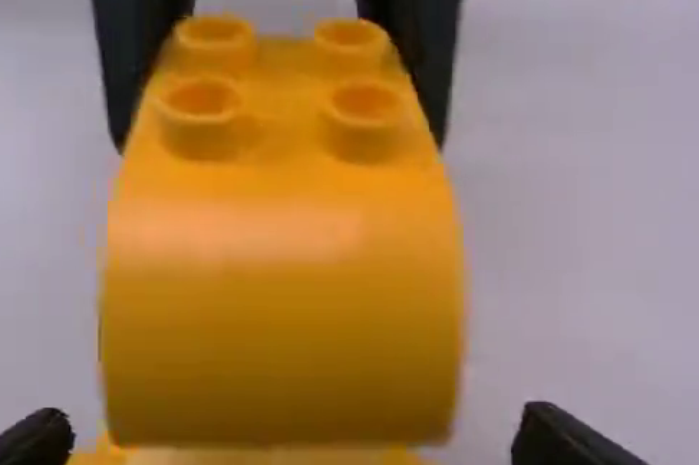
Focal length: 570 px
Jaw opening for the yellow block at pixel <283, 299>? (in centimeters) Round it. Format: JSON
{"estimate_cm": 3}
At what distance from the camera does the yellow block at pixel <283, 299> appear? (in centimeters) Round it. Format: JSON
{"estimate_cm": 5}
